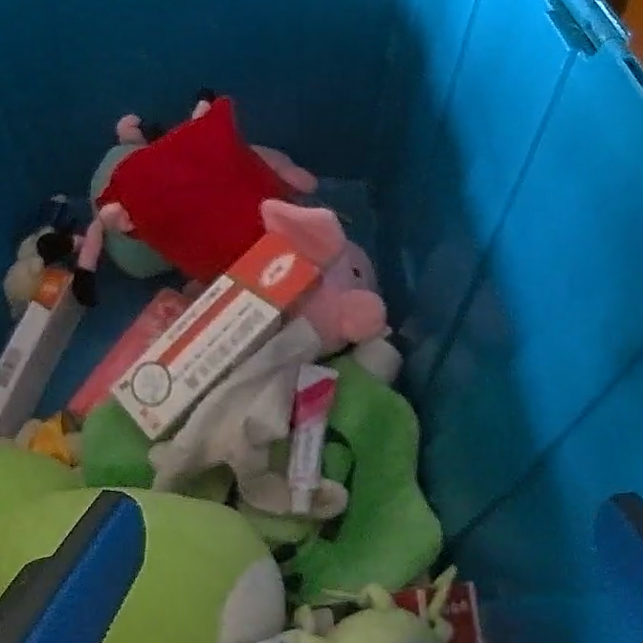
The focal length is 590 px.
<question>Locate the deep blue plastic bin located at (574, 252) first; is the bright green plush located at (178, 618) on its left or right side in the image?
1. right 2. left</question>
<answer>2.</answer>
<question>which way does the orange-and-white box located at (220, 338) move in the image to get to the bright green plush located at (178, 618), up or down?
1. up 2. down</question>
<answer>2.</answer>
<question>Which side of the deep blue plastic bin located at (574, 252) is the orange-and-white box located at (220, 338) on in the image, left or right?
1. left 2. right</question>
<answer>1.</answer>
